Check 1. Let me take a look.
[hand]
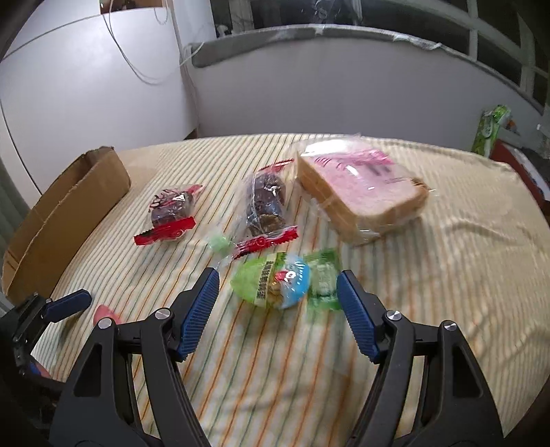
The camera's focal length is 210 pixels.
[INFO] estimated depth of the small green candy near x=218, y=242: 15 cm.
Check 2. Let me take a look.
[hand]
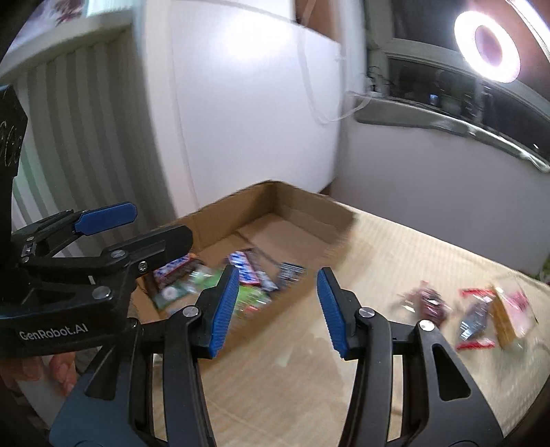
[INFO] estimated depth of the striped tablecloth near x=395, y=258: 26 cm.
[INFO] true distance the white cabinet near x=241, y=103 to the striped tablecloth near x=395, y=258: 35 cm.
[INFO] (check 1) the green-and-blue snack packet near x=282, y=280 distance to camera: 12 cm.
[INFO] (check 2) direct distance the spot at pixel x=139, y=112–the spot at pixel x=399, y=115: 70 cm.
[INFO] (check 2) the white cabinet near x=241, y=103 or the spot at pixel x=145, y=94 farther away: The white cabinet near x=241, y=103.
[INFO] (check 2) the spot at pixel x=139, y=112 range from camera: 22 cm.
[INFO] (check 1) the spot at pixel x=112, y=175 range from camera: 21 cm.
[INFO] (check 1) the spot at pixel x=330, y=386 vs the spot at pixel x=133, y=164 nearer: The spot at pixel x=330, y=386.
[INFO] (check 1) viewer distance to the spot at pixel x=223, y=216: 18 cm.
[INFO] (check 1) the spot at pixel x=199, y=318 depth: 8 cm.
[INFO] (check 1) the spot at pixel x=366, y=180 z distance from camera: 15 cm.
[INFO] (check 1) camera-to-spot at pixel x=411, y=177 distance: 14 cm.
